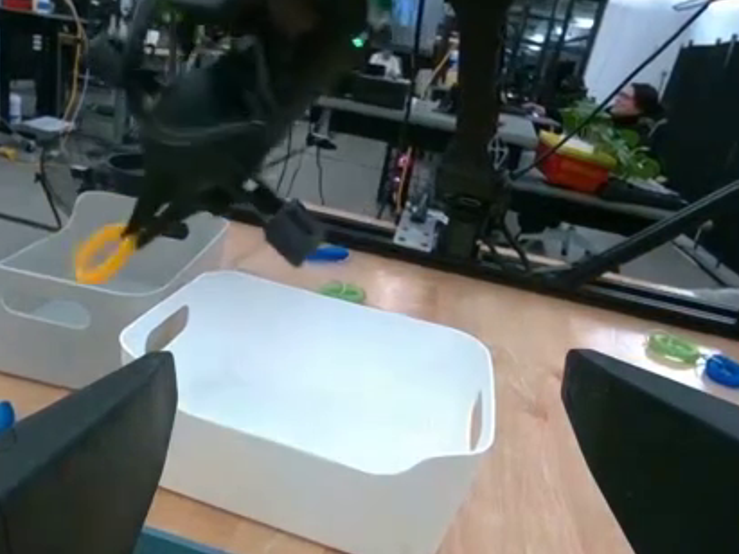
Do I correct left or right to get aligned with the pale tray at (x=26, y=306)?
left
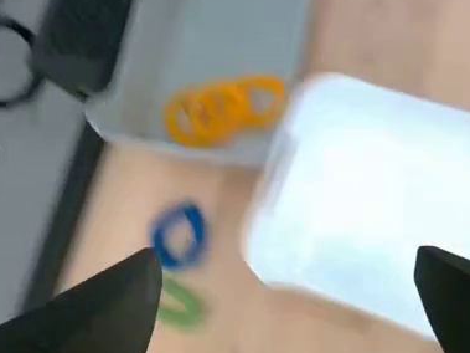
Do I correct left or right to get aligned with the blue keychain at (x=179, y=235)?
left
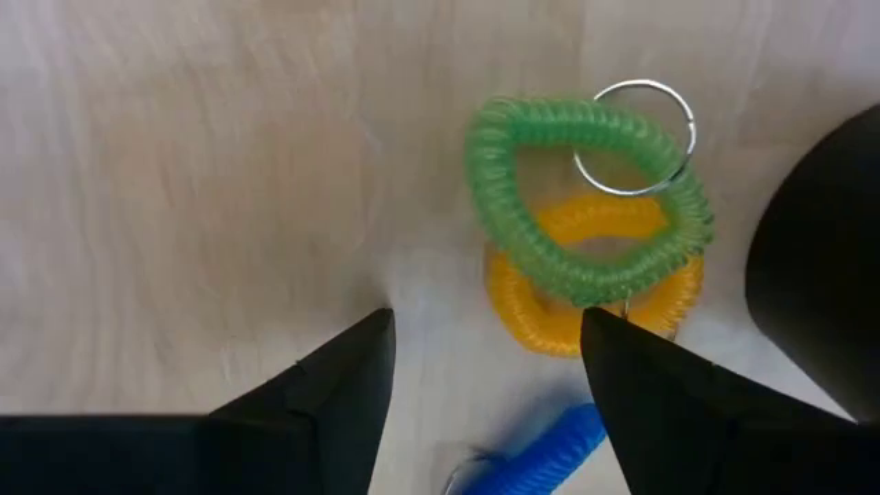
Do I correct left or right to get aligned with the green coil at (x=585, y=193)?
right
